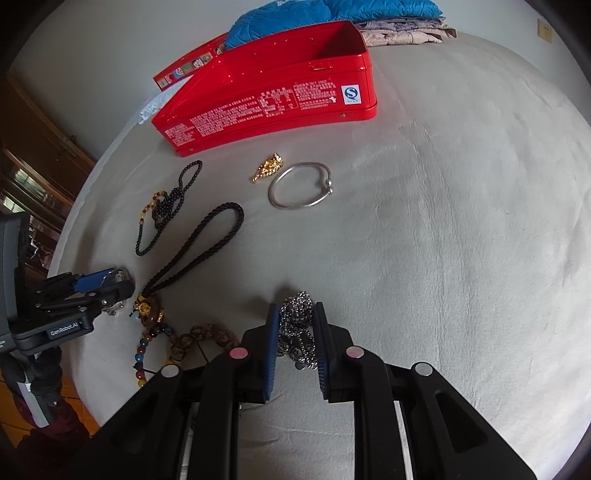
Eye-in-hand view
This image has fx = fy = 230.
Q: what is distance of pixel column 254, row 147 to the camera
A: 8.1 in.
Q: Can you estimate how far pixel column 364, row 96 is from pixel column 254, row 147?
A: 4.5 in.
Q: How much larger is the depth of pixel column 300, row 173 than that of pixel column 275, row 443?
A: 2.9 in.
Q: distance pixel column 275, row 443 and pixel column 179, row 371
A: 3.3 in.
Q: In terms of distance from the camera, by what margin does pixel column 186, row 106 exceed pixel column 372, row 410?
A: 5.1 in.
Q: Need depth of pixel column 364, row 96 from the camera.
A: 6.2 in.
